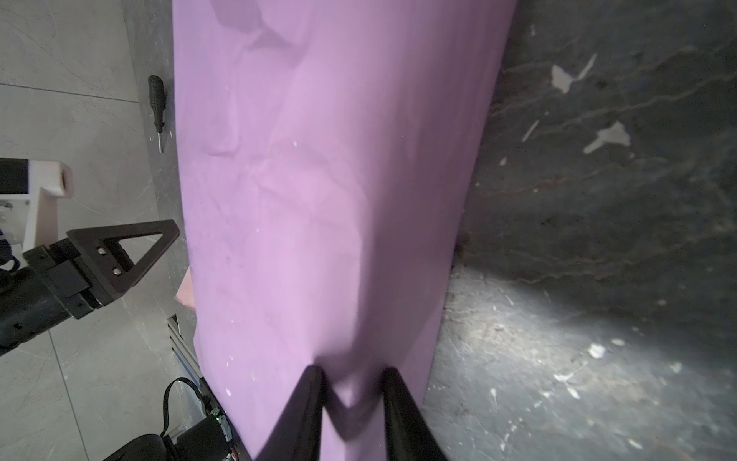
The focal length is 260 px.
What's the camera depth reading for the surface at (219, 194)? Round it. 5 inches
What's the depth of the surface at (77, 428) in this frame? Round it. 21 inches
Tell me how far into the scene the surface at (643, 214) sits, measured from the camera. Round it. 3 inches
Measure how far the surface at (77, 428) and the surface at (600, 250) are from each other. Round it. 34 inches
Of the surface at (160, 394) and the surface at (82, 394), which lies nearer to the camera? the surface at (82, 394)
